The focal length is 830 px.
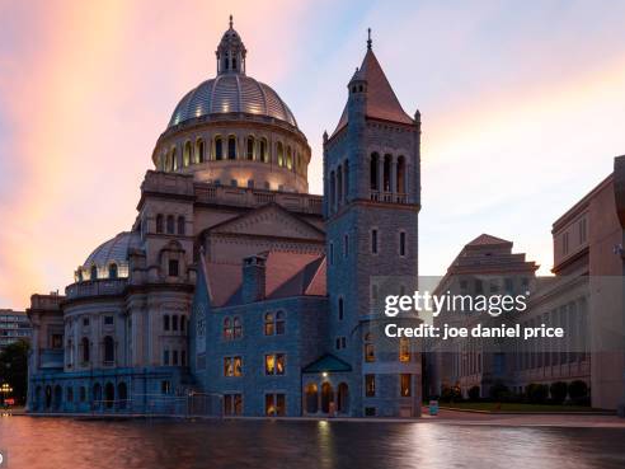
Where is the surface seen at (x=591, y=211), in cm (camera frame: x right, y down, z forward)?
(2485, -204, 7401)

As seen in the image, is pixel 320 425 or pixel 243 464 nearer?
pixel 243 464

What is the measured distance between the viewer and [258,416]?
220ft

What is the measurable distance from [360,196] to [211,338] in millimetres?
21734

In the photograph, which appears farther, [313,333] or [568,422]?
[313,333]

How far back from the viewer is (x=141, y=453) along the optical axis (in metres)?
29.3

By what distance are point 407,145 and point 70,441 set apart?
1566 inches

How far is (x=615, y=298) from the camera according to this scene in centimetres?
5881

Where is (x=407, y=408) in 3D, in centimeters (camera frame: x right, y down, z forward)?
(697, 1282, 6098)

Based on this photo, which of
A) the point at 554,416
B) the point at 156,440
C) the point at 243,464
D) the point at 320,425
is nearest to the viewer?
the point at 243,464

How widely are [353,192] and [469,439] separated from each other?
3172 centimetres

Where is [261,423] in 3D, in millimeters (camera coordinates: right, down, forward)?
(-3309, 12166, 53068)

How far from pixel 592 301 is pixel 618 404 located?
8.38m

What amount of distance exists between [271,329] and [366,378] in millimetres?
10504

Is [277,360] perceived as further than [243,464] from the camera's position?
Yes

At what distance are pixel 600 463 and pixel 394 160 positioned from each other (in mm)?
43558

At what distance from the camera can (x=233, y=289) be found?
7896cm

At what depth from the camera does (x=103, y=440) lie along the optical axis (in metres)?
36.6

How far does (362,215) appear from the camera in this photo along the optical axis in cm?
6463

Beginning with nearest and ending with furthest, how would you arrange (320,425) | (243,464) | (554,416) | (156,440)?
1. (243,464)
2. (156,440)
3. (320,425)
4. (554,416)

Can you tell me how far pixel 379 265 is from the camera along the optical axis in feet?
211

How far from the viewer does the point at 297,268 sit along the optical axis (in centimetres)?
7599

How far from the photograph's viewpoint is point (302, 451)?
29.4 m
